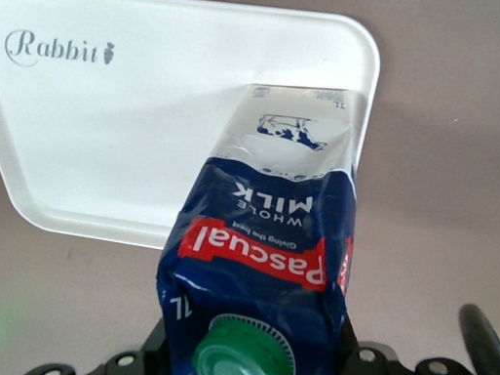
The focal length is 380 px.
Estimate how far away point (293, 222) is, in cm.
15.1
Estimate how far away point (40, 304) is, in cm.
45.8
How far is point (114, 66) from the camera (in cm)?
28.4
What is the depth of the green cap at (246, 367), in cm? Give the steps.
Real size ≈ 3.0 cm
Edges: (195, 367), (289, 367)
Size in pixels = 289 − 195 = 94 px
Depth = focal length × real size / size in pixels = 380 × 3.0 / 94 = 12.1 cm
